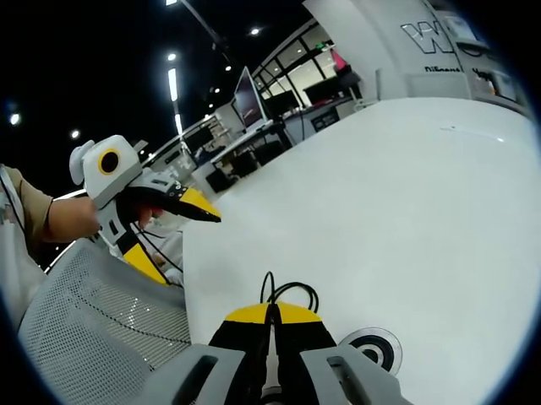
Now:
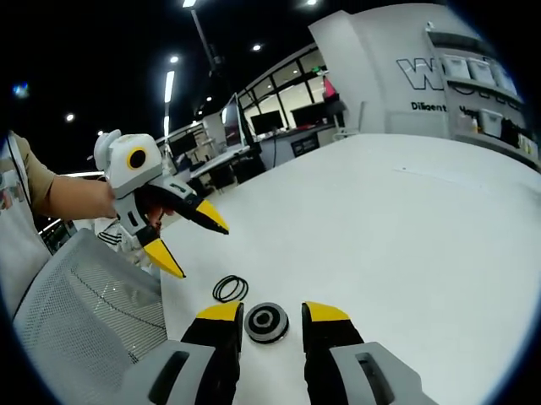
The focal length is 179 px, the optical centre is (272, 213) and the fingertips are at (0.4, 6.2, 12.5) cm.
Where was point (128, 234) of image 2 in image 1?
[109, 244]
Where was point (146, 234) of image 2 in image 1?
[126, 241]
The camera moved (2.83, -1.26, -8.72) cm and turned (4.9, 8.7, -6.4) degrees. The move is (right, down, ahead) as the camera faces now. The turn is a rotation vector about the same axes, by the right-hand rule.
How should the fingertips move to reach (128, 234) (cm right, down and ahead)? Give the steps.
Match in image 1: (109, 244)
Lens distortion: too large to triangulate
Estimated depth ≈ 14.5 cm
Right of the camera ≈ -15.5 cm
Down from the camera ≈ 2.2 cm
Offset = (right, down, depth) - fingertips = (-15.5, 2.2, 14.5) - (0.4, 6.2, 12.5) = (-15.9, -4.0, 2.0) cm
Between the fingers? no
